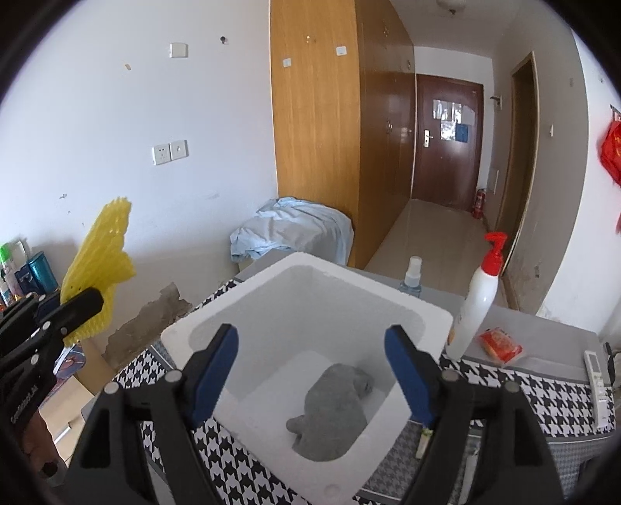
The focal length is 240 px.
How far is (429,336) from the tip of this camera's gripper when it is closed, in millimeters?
92

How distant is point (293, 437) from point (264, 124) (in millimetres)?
1527

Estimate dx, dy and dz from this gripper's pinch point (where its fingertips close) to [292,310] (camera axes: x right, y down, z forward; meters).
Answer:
(-0.022, 0.014, 0.132)

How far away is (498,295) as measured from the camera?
1441 millimetres

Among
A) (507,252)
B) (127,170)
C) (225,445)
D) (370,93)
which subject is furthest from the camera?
(507,252)

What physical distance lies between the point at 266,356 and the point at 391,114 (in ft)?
6.648

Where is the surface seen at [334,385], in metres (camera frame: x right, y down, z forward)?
(0.023, 0.118, 0.212)

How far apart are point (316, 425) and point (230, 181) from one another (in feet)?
4.203

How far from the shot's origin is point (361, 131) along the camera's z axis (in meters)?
1.132

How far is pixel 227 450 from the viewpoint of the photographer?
0.205m

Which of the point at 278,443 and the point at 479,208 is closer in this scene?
the point at 278,443

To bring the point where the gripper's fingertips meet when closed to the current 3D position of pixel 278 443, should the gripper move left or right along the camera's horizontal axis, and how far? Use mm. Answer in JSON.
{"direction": "left", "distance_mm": 18}

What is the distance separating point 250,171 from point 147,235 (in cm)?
72.4

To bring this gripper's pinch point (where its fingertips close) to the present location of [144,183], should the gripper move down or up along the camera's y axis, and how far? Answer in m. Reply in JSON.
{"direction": "up", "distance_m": 0.379}

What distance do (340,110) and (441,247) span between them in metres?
1.659

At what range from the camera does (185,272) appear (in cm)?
111.6

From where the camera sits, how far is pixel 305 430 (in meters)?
0.181

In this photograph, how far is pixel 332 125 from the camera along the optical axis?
1181 millimetres

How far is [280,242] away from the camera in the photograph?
115.8 cm

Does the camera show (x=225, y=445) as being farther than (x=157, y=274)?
No

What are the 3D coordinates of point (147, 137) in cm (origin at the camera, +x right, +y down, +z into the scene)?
(-68.9, -53.5, 72.3)

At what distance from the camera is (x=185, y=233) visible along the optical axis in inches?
41.85

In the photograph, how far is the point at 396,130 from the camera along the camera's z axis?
1.847m

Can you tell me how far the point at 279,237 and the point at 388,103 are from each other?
1.390 m

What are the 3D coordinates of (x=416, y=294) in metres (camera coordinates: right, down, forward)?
(0.157, 0.045, 0.326)

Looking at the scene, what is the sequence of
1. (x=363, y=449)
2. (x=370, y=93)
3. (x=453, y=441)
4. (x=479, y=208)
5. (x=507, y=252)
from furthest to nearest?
(x=479, y=208), (x=507, y=252), (x=370, y=93), (x=363, y=449), (x=453, y=441)

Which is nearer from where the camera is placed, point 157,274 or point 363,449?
point 363,449
